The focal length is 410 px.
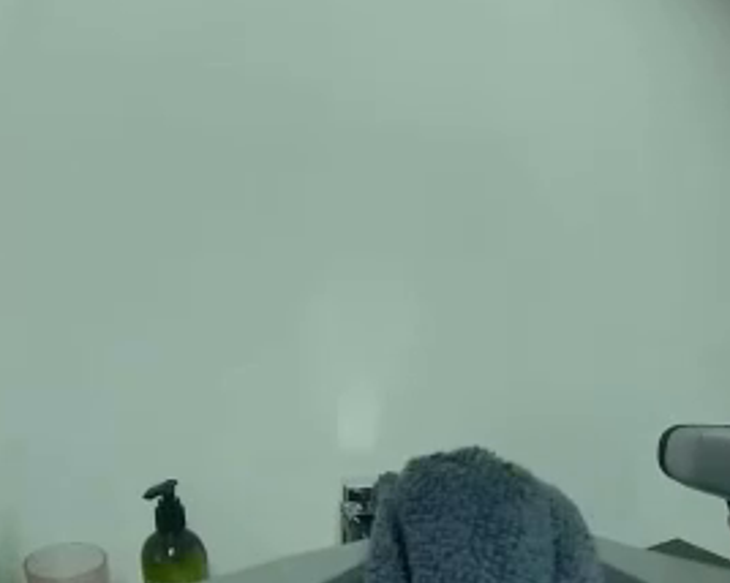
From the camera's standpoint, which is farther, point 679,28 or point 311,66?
point 679,28

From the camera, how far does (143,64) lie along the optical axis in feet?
1.49

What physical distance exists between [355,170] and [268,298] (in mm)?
178

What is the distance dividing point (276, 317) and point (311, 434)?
0.423 feet

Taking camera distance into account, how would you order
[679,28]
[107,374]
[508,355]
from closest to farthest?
1. [107,374]
2. [508,355]
3. [679,28]

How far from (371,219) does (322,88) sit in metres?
0.18

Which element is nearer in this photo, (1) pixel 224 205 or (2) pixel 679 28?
(1) pixel 224 205

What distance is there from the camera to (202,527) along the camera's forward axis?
0.39 metres

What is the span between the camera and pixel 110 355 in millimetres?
402

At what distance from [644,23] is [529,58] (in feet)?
1.19

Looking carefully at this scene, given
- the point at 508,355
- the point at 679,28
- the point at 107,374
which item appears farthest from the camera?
the point at 679,28

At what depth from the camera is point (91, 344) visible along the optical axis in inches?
15.73

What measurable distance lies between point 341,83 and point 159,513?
499 millimetres

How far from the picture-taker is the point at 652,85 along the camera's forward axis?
0.61 meters

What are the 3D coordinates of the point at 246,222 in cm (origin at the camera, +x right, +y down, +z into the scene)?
(-12.8, -7.5, 45.1)

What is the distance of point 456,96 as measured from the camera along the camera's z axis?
0.53 metres

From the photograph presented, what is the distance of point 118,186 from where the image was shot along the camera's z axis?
0.43 m

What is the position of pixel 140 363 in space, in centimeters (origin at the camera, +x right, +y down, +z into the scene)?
(-23.0, 6.8, 40.7)

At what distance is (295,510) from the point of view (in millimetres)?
410

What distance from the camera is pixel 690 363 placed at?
0.53m

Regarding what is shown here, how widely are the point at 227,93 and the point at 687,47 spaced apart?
911 mm

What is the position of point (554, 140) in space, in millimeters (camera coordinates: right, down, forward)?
(265, -229, 544)

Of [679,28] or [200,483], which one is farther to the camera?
[679,28]
